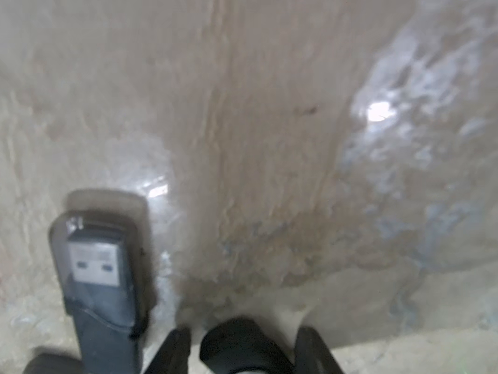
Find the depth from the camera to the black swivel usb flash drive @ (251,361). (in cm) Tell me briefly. I'd say 9.1 centimeters.
